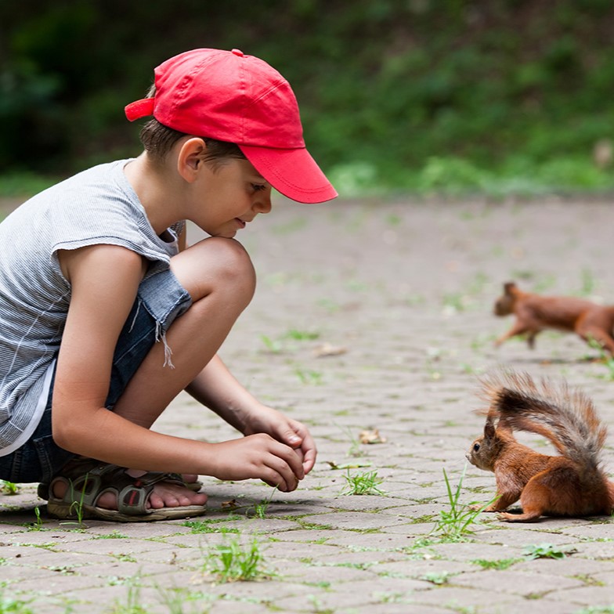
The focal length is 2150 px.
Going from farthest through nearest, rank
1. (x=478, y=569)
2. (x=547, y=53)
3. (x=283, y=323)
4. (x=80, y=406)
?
(x=547, y=53)
(x=283, y=323)
(x=80, y=406)
(x=478, y=569)

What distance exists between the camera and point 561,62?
41.6 metres

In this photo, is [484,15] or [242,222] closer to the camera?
[242,222]

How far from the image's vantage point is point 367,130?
42458 millimetres

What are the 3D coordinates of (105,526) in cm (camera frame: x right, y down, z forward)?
(-55, 60, 592)

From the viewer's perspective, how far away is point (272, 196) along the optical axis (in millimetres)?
36894

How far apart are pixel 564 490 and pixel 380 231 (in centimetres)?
2117

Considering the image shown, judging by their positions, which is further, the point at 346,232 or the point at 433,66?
the point at 433,66

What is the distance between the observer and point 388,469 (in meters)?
7.15

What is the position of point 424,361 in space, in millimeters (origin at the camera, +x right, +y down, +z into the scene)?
(647, 299, 11806)

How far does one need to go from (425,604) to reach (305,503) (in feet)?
6.86

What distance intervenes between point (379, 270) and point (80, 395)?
15.9 meters

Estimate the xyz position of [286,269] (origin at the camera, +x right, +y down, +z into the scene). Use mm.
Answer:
(-214, -391, 22136)

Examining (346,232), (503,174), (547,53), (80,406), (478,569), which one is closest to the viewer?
(478,569)

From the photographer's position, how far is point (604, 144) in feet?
119

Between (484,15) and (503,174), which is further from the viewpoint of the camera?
(484,15)

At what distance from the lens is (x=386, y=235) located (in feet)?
85.9

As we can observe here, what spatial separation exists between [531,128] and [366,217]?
11.2m

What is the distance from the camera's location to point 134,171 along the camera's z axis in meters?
6.01

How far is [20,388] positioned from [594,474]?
1582 mm

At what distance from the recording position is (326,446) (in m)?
7.96

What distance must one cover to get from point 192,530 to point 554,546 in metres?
1.11

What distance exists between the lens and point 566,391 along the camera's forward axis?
221 inches
